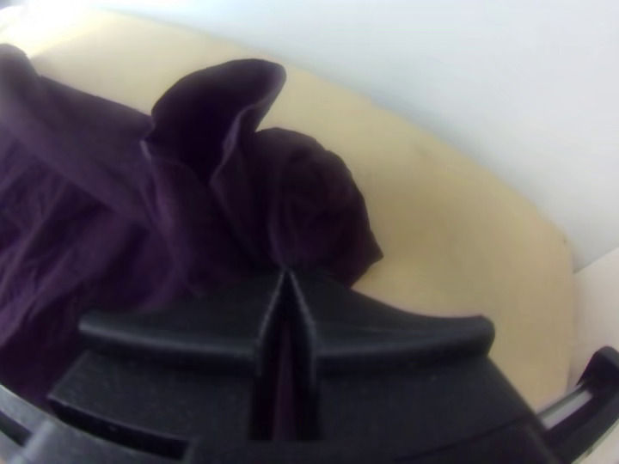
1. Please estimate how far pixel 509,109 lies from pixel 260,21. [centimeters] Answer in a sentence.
From pixel 509,109 to pixel 260,21 it is 42.0cm.
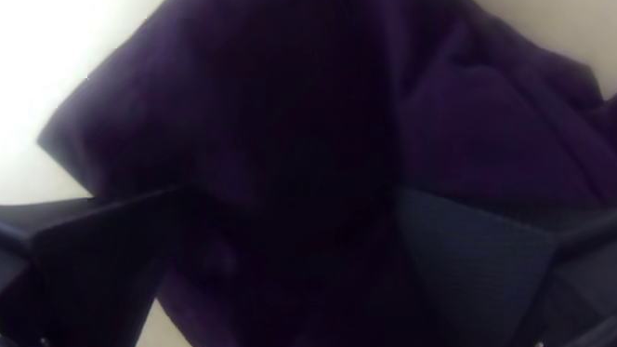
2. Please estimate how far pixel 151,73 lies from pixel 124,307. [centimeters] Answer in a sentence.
From pixel 151,73 to pixel 124,307 it is 8.5cm.
